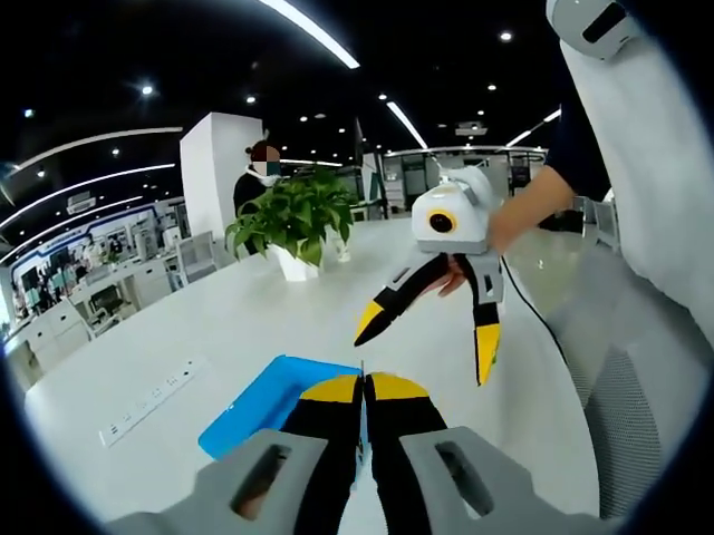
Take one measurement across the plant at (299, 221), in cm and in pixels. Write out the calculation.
True size ≈ 31.0 cm
Opposite edges: (257, 251), (346, 189)
Size in pixels = sqrt((346 - 257)^2 + (251 - 189)^2) = 108 px
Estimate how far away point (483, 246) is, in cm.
20.5
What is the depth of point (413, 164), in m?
5.211
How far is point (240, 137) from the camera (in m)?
2.752
